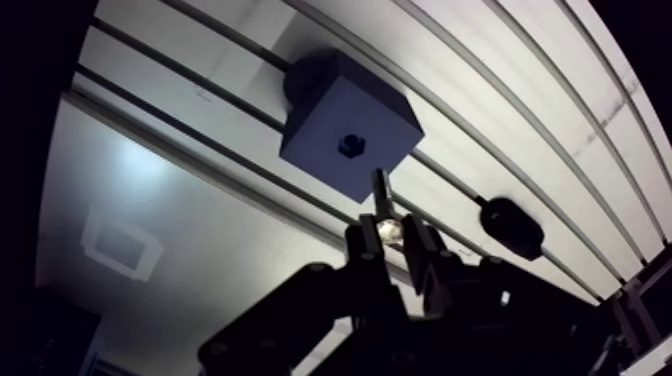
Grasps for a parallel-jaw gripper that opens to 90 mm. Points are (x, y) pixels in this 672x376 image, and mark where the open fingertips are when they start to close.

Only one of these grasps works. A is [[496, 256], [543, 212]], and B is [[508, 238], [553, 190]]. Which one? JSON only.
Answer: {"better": "A", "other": "finger_hits_object"}

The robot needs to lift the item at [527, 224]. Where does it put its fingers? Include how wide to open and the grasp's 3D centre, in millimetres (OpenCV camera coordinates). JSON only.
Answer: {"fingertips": [[491, 251], [535, 210]], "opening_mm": 71, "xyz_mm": [216, 45, 393]}

